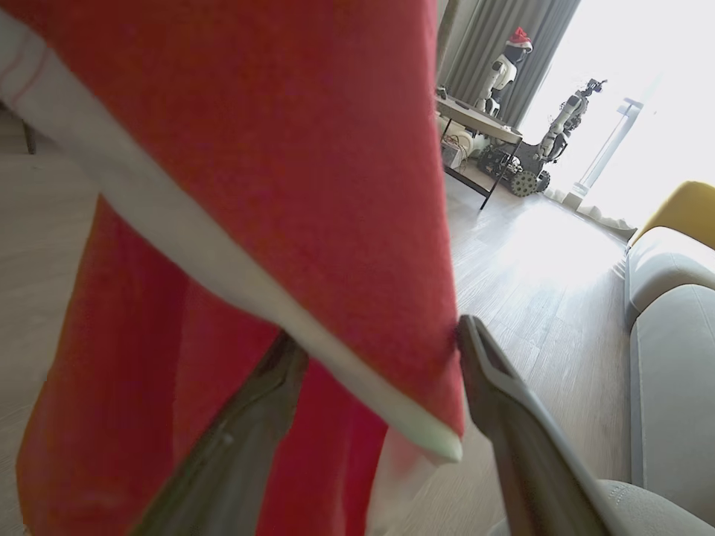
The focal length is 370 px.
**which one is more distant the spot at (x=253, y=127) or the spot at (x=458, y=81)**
spot at (x=458, y=81)

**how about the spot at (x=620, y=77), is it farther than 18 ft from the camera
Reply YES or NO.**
NO.

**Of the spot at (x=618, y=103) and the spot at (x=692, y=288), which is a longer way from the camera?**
spot at (x=618, y=103)

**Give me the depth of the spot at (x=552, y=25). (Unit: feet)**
10.1

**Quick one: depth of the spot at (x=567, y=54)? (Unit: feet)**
10.6

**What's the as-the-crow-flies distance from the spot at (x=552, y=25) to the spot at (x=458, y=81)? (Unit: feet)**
2.9

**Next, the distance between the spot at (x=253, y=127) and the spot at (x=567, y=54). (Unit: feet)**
13.6

